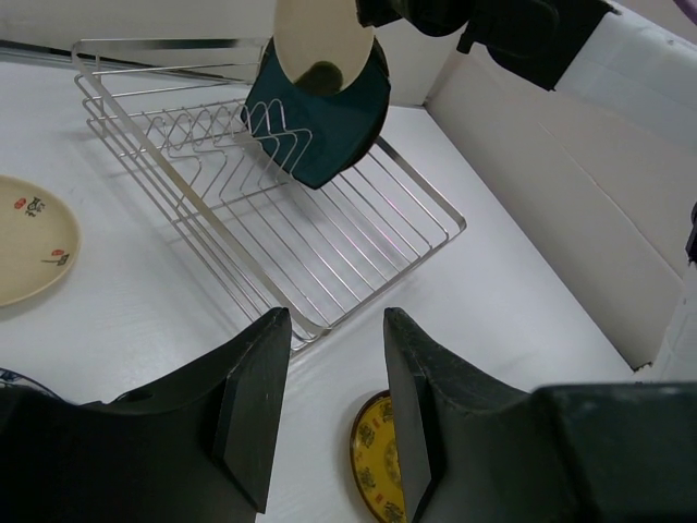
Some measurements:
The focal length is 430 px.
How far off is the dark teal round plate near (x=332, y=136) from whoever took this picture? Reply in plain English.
548mm, roughly.
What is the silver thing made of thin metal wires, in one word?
Rack
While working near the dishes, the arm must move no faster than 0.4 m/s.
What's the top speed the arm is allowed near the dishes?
The arm may move at up to 0.4 m/s.
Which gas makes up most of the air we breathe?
Nitrogen
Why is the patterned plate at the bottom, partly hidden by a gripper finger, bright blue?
It's yellow with a dark rim, not blue.
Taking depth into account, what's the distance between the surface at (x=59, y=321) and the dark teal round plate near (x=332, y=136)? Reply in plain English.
Close to 364mm.
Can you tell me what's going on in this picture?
A wire dish rack sits on a white surface, with a dark teal plate and a cream one at its far end near another robot arm. A cream plate with small painted designs lies to the left, and a patterned yellow plate is at the bottom. Two black gripper fingers reach in from the lower edge.
